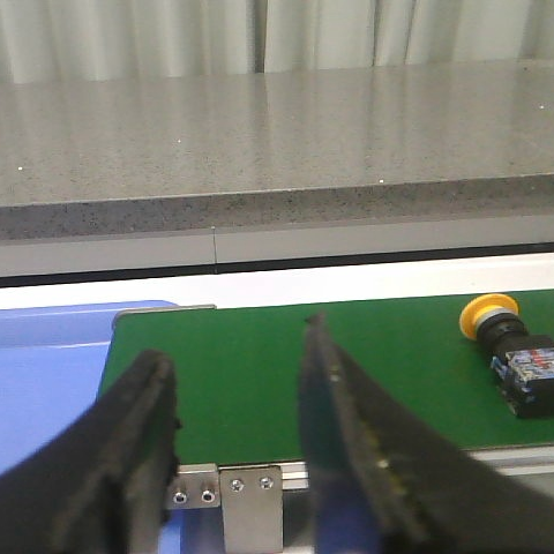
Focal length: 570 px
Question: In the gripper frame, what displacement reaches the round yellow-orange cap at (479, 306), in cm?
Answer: Right by 17.1 centimeters, then down by 10.0 centimeters, then forward by 25.8 centimeters

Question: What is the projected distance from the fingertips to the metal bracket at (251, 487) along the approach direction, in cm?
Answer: 15.0 centimeters

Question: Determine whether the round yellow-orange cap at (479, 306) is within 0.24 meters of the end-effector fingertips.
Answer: No

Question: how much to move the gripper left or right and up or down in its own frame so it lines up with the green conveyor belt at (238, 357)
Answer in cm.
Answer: Right by 0.4 centimeters, then down by 12.9 centimeters

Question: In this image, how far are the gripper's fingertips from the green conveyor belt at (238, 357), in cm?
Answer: 27.1 centimeters

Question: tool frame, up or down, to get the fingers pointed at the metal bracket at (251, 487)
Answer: Down

